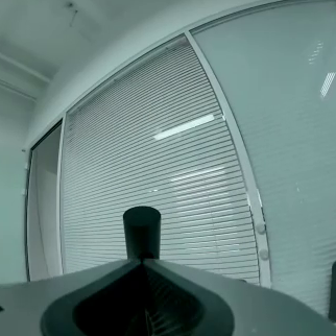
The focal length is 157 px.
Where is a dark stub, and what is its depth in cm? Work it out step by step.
Pixel: (140, 230)
Edges: (124, 233), (160, 233)
Span in pixels = 160 - 124 = 36 px
True span: about 3.7 cm
Distance = focal length * true span / span in pixels = 157 * 3.7 / 36 = 16.1 cm
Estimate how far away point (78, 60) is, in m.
1.492
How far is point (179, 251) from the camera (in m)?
0.642
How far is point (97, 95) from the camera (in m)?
1.144
